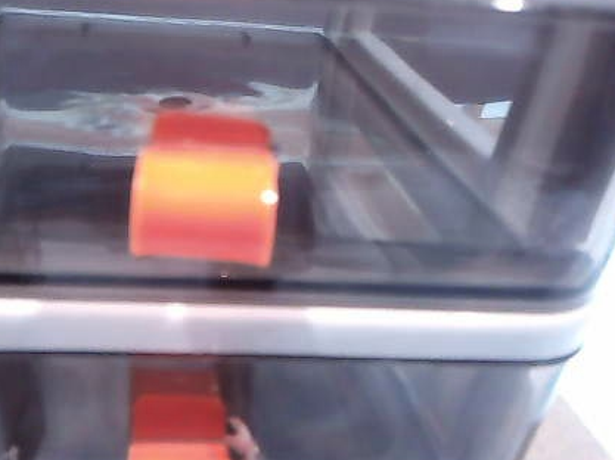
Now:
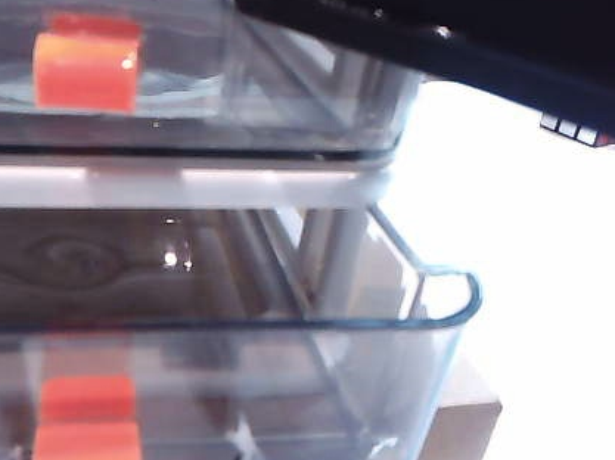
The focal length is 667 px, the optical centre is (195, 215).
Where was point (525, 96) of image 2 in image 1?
moved
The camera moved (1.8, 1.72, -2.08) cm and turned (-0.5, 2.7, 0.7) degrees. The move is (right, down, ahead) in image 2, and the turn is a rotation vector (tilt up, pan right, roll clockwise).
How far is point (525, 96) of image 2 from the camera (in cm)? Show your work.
Same point in image 1: it moved, so can't triangulate
Depth ≈ 8.2 cm
